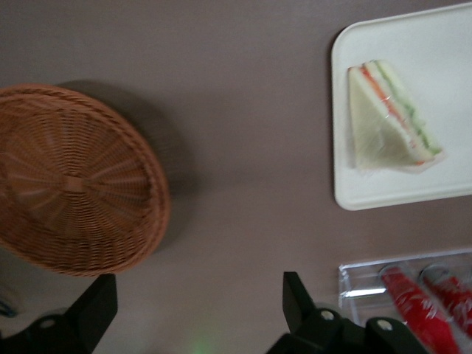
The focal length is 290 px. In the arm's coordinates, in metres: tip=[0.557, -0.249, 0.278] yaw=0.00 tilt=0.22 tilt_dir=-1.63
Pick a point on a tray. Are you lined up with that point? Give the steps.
Tray: pixel (442, 44)
Spot straight below the gripper: (230, 145)
Gap right in the picture ≈ 0.273 m
Gap up in the picture ≈ 0.132 m
Picture right, in the arm's axes = (cos(yaw), sin(yaw)) = (cos(0.00), sin(0.00)) = (1.000, 0.000)
Picture up, in the arm's axes = (-sin(yaw), cos(yaw)) = (0.000, 1.000)
Move = gap right * picture right + gap up * picture up = 0.273 * (1.000, 0.000) + 0.132 * (0.000, 1.000) = (0.273, 0.132) m
New position = tip + move = (0.557, -0.249) + (0.273, 0.132) = (0.830, -0.117) m
Distance to move = sqrt(0.273^2 + 0.132^2) = 0.303 m
Lined up (within 0.02 m)? 0.303 >= 0.02, so no
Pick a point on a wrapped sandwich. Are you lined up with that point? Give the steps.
Wrapped sandwich: pixel (390, 122)
Spot straight below the gripper: (230, 145)
Gap right in the picture ≈ 0.222 m
Gap up in the picture ≈ 0.035 m
Picture right, in the arm's axes = (cos(yaw), sin(yaw)) = (cos(0.00), sin(0.00)) = (1.000, 0.000)
Picture up, in the arm's axes = (-sin(yaw), cos(yaw)) = (0.000, 1.000)
Move = gap right * picture right + gap up * picture up = 0.222 * (1.000, 0.000) + 0.035 * (0.000, 1.000) = (0.222, 0.035) m
New position = tip + move = (0.557, -0.249) + (0.222, 0.035) = (0.779, -0.214) m
Distance to move = sqrt(0.222^2 + 0.035^2) = 0.225 m
Lined up (within 0.02 m)? 0.225 >= 0.02, so no
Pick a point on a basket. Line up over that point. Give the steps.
Basket: pixel (74, 181)
Spot straight below the gripper: (230, 145)
Gap right in the picture ≈ -0.233 m
Gap up in the picture ≈ -0.048 m
Picture right, in the arm's axes = (cos(yaw), sin(yaw)) = (cos(0.00), sin(0.00)) = (1.000, 0.000)
Picture up, in the arm's axes = (-sin(yaw), cos(yaw)) = (0.000, 1.000)
Move = gap right * picture right + gap up * picture up = -0.233 * (1.000, 0.000) + (-0.048) * (0.000, 1.000) = (-0.233, -0.048) m
New position = tip + move = (0.557, -0.249) + (-0.233, -0.048) = (0.324, -0.297) m
Distance to move = sqrt((-0.233)^2 + (-0.048)^2) = 0.238 m
Lined up to begin with (within 0.02 m)? 0.238 >= 0.02, so no
